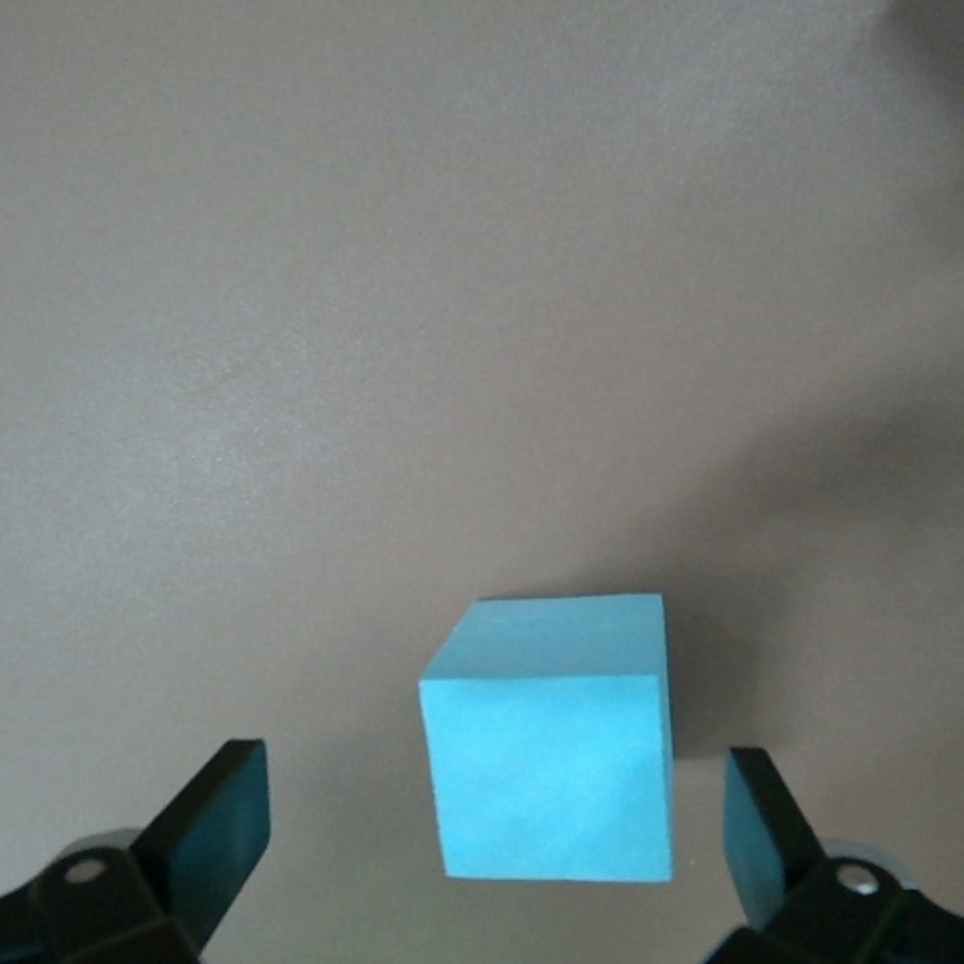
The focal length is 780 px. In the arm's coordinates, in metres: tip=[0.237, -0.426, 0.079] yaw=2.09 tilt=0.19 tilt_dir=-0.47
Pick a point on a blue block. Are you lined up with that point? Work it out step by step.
Blue block: at (547, 691)
Where the gripper would land: (525, 714)
Offset right in the image: about 0.006 m
Offset up in the image: about 0.006 m
Image right, in the arm's axes = (cos(yaw), sin(yaw)) = (cos(2.09), sin(2.09)) = (-0.496, 0.868)
Image up, in the arm's axes = (-sin(yaw), cos(yaw)) = (-0.868, -0.496)
Move = offset right * image right + offset up * image up = 0.006 * (-0.496, 0.868) + 0.006 * (-0.868, -0.496) = (-0.008, 0.002) m
Target = tip + move = (0.237, -0.426) + (-0.008, 0.002) = (0.229, -0.424) m
Length of the move = sqrt((-0.008)^2 + 0.002^2) = 0.008 m
Lined up (within 0.02 m)? 0.008 < 0.02, so yes
